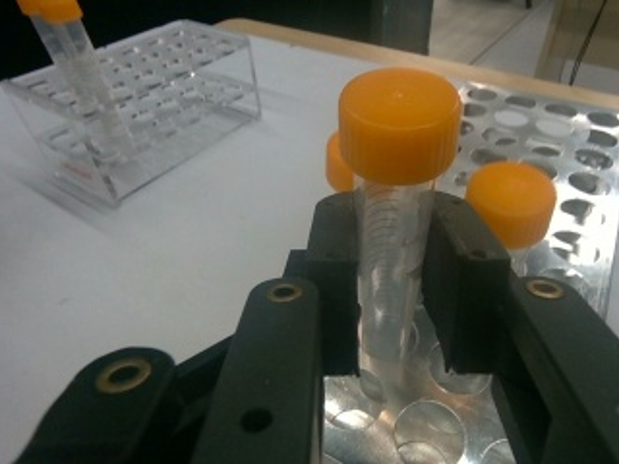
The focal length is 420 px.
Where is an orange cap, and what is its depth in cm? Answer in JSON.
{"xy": [399, 126], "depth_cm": 6.2}
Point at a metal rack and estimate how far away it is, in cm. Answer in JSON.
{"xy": [569, 145], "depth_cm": 21.7}
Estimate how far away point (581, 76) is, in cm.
144.5
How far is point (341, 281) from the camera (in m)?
0.076
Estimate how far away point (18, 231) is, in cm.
27.9
